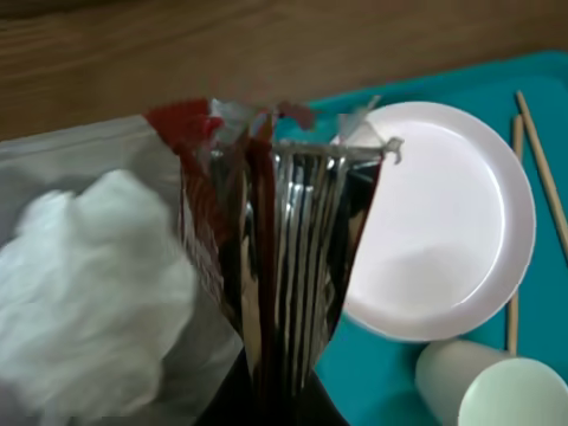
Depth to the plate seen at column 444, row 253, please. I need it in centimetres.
Depth: 31.1 centimetres.
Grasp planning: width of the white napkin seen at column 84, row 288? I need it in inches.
About 6.4 inches across.
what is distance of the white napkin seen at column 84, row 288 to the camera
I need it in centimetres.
It's about 26.8 centimetres away.
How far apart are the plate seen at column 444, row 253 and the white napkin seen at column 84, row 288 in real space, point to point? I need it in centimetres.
Estimated: 27.5 centimetres.
